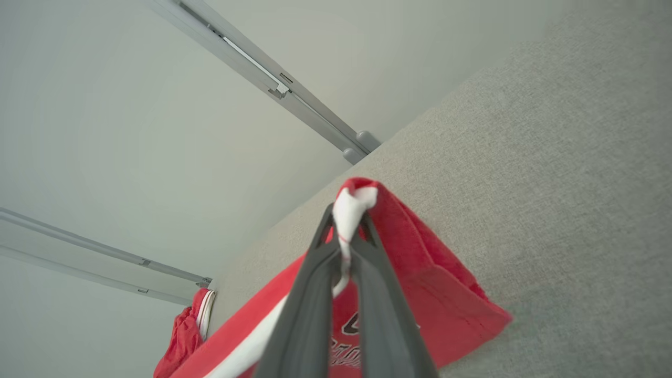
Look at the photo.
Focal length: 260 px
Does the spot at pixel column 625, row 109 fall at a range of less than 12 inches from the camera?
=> yes
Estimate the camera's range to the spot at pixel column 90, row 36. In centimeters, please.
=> 51.3 centimeters
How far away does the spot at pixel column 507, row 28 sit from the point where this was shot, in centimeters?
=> 54.9 centimeters
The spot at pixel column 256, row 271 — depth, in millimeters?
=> 496 millimeters
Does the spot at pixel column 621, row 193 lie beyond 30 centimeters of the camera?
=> no
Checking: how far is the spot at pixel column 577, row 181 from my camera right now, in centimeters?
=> 18.0 centimeters
